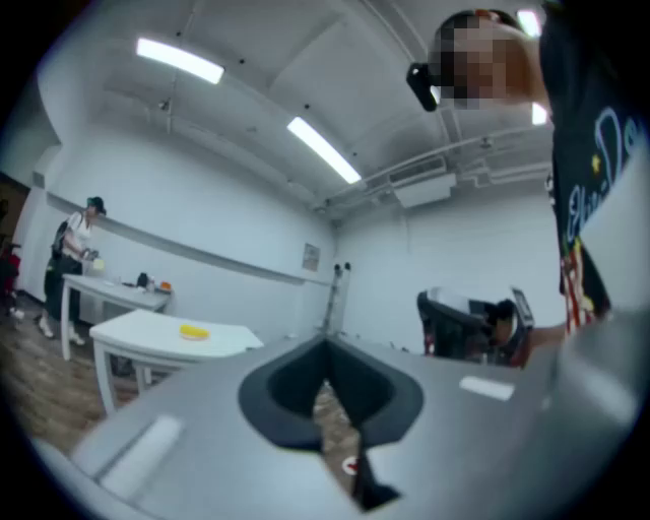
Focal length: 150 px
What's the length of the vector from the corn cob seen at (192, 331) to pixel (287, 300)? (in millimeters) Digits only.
2310

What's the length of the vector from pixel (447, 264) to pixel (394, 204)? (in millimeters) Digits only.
1665

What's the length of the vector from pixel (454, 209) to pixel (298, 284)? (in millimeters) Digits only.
3317

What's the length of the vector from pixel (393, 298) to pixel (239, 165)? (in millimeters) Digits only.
3681

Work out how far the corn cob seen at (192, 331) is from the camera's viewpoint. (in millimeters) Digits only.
626

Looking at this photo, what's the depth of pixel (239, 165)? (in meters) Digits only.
2.293

